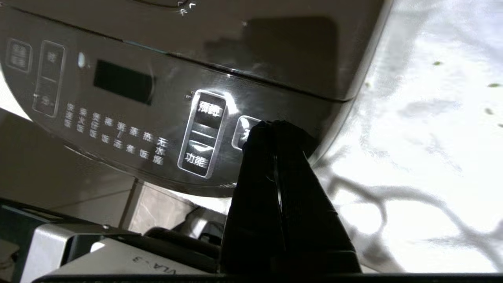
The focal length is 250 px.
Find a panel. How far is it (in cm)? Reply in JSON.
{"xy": [118, 82], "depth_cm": 17.2}
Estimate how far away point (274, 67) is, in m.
0.146
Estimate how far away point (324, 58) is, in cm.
14.0
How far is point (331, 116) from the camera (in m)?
0.142
